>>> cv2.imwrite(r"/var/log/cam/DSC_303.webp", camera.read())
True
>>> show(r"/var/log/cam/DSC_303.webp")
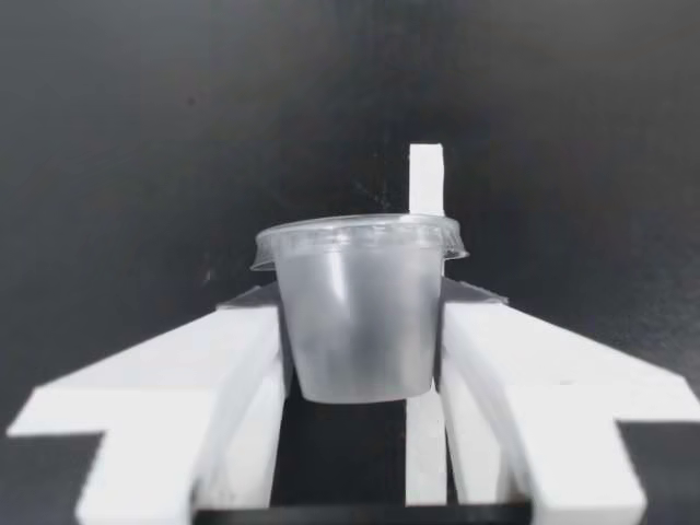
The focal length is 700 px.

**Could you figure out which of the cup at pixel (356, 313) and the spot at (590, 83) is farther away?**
The spot at (590, 83)

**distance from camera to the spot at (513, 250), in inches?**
6.6 inches

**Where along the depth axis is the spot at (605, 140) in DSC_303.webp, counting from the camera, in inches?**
7.1 inches

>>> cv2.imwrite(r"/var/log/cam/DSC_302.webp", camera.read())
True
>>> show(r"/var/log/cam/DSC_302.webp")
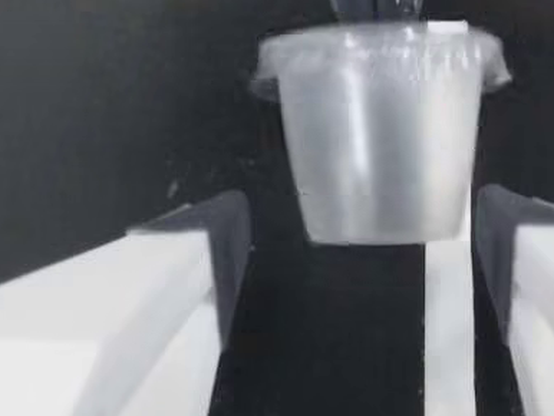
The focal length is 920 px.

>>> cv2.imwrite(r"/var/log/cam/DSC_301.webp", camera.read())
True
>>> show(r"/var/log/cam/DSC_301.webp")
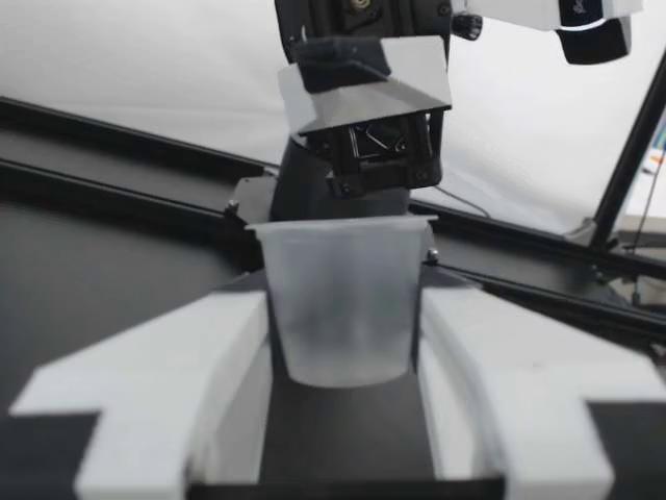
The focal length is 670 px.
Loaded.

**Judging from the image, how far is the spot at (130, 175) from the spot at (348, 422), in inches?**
15.3 inches

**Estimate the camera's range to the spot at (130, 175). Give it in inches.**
26.3 inches

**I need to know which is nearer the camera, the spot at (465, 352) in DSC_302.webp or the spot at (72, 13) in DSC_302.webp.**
The spot at (465, 352) in DSC_302.webp

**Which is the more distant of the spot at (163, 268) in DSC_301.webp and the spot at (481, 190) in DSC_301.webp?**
The spot at (481, 190) in DSC_301.webp

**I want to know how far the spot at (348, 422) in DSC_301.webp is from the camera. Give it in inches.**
16.0 inches

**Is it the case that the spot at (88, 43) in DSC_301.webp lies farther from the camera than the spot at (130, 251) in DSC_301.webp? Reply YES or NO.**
YES

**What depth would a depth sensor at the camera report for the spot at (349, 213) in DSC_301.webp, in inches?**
21.5 inches

